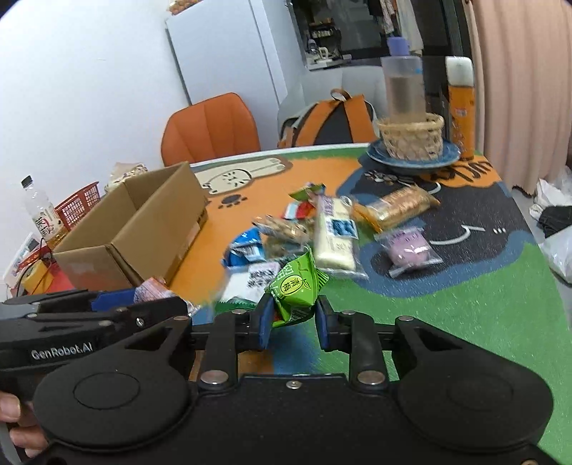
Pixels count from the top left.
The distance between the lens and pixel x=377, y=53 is 2.506 meters.
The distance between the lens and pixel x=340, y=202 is 0.320 meters.
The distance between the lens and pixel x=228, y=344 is 0.072 meters.
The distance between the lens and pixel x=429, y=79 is 2.440 meters.
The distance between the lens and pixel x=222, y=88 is 1.143 meters.
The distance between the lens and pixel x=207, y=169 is 0.660 meters.
